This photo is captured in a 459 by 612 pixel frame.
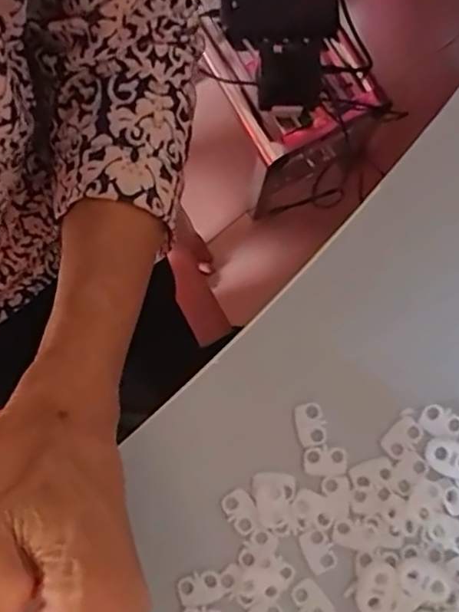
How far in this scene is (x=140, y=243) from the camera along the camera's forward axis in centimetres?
27.7

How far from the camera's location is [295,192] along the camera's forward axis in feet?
3.551

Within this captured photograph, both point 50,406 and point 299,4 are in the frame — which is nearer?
point 50,406

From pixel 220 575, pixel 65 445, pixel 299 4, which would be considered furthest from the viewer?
pixel 299 4

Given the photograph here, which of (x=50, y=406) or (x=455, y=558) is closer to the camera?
(x=50, y=406)

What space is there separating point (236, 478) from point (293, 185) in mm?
886

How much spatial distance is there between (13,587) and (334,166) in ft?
3.322

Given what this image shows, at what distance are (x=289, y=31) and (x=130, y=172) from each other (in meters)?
0.703

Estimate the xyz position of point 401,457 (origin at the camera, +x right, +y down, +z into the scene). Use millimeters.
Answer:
(73, 64, 255)

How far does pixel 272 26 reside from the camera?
0.901 metres

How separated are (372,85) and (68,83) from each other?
2.203 ft

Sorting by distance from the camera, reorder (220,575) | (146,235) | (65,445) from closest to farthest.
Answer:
(65,445)
(220,575)
(146,235)

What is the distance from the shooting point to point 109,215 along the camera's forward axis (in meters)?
0.273

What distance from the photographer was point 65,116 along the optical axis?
1.030 ft

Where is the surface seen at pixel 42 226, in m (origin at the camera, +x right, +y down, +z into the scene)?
(-0.117, -0.049, 0.382)

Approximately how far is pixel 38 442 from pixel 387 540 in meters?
0.147

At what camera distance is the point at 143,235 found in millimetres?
279

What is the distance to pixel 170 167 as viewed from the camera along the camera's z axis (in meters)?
0.303

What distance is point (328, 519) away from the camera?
0.249m

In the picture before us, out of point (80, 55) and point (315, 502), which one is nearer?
point (315, 502)

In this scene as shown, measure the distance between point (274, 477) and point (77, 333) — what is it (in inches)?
3.95

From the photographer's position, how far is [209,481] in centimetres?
25.3

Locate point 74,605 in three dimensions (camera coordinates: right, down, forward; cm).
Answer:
(-4.7, 9.1, 17.9)
